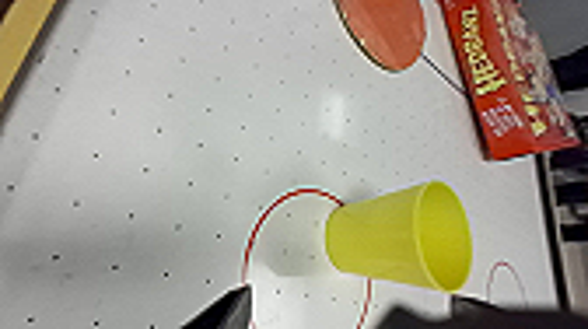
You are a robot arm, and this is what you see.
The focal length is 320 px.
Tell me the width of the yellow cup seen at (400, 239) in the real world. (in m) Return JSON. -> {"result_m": 0.057}
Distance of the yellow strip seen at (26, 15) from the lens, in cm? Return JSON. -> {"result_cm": 14.0}
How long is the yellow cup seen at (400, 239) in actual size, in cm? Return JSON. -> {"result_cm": 10.0}
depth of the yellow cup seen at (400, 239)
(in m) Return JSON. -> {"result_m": 0.190}
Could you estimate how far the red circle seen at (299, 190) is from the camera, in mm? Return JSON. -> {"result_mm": 240}
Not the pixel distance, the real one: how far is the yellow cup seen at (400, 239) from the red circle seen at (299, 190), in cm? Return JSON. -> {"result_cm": 8.2}
